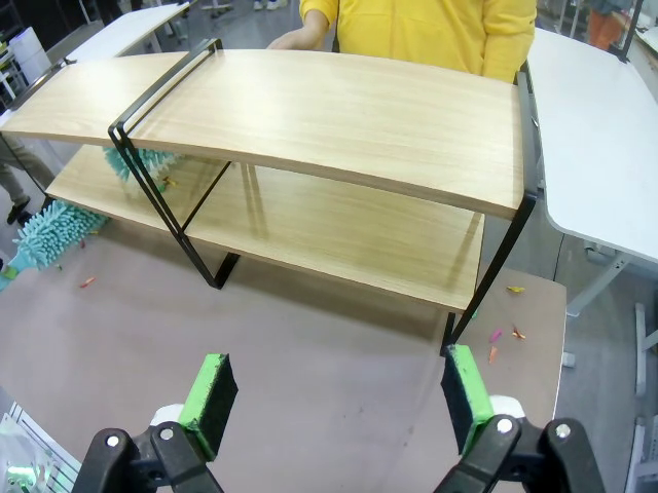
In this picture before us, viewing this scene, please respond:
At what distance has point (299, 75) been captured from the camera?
0.392m

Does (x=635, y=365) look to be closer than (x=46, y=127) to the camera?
No

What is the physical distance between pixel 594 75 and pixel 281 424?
1.460 m

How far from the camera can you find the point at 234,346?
0.580 m

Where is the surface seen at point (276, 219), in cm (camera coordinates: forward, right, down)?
(51.2, -7.4, -4.8)

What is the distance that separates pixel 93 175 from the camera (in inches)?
24.08

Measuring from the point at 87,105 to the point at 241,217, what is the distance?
0.943 feet

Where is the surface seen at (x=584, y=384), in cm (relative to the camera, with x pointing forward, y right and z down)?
(111.3, 96.2, 49.5)

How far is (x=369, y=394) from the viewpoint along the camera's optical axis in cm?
52.6

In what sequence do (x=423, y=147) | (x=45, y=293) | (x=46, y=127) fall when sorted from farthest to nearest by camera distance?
(x=45, y=293) > (x=46, y=127) > (x=423, y=147)

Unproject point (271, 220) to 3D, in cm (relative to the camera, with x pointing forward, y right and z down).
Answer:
(51.2, -8.0, -4.6)

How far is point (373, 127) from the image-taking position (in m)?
0.330

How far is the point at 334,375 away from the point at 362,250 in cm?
20.6

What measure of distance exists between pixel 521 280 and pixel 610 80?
105.1 centimetres

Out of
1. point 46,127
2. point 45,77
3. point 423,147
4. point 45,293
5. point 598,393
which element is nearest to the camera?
point 423,147

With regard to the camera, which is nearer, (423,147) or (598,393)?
(423,147)

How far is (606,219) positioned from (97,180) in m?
1.041

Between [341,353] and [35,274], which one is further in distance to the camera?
[35,274]

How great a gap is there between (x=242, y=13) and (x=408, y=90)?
3.572 meters

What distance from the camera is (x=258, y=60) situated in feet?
1.387

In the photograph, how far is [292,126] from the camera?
339 millimetres

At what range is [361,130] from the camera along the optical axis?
32.9 centimetres

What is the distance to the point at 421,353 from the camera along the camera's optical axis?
55.4 centimetres
